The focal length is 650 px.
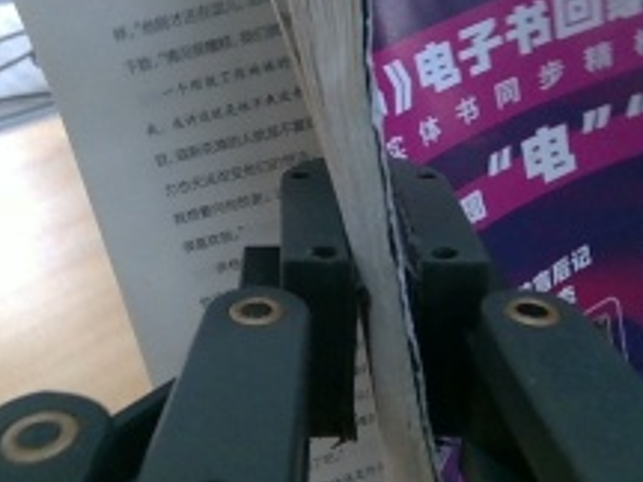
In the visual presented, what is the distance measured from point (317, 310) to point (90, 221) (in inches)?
12.88

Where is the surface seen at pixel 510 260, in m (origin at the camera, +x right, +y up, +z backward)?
(0.043, -0.004, -0.148)

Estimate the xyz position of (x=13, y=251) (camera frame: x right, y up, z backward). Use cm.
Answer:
(-17.1, -0.6, -35.6)

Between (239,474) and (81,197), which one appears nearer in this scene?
(239,474)

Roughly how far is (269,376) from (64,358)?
0.863 ft

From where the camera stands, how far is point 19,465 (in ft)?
0.18

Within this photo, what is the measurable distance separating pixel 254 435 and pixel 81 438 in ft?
0.05

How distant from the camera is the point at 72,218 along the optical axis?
0.38 meters

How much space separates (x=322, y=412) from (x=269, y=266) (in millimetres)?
22

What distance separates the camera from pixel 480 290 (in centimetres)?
7.9

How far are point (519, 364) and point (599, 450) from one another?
1.3 centimetres

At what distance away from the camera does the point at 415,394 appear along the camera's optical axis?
0.257 ft

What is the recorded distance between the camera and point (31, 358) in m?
0.30

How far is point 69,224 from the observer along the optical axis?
0.38m

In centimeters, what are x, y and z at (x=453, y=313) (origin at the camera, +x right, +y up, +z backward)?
(1.6, -0.9, -8.0)

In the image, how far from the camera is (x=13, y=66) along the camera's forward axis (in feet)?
6.56

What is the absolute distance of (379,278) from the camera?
82 mm

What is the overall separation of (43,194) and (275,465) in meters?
0.39

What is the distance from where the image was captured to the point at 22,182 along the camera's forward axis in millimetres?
411

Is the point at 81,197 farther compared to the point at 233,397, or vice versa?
the point at 81,197
